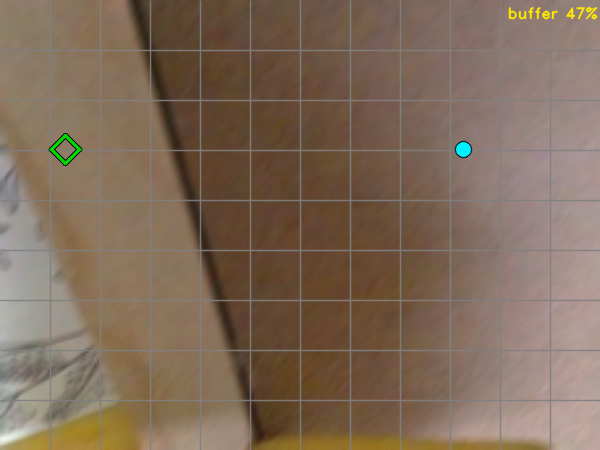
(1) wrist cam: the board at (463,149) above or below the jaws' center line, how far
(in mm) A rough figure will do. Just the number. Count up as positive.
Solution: 46
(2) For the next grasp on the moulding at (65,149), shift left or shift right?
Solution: left
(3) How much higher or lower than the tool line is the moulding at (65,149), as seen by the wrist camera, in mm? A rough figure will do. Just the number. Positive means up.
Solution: 51
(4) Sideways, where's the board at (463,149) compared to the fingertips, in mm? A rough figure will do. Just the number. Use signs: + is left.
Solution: -22
